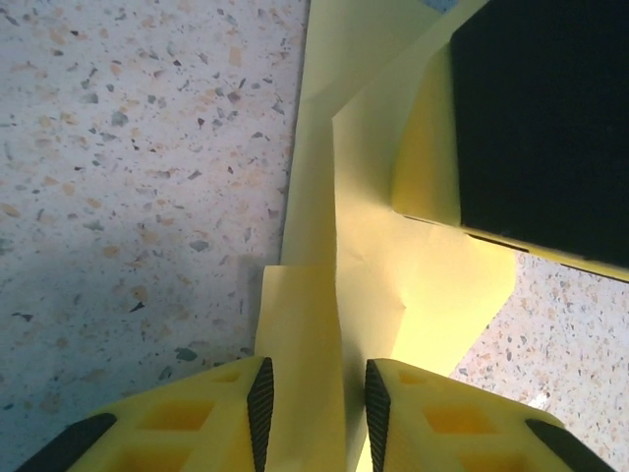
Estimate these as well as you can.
how far is it the surface at (76, 243) to the surface at (171, 381)
Use cm.
3.8 centimeters.
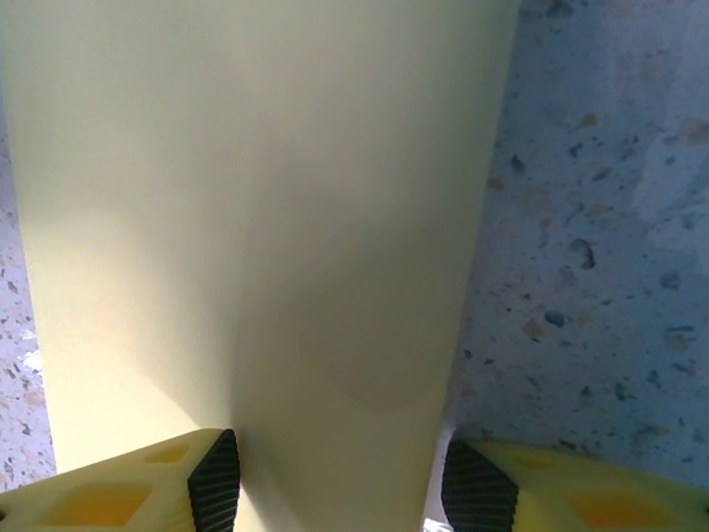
how far is it the surface at (583, 14) to the surface at (464, 258)
Use cm.
3.4 centimeters.
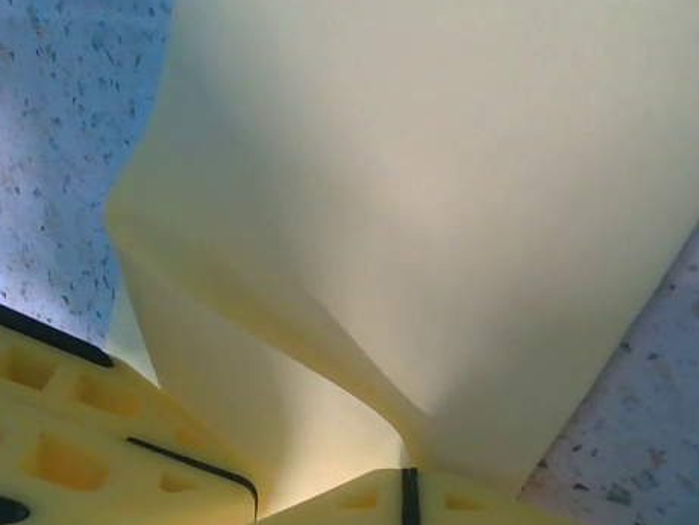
how far is it the surface at (249, 360) to the surface at (481, 292)
Use cm.
4.9 centimeters.
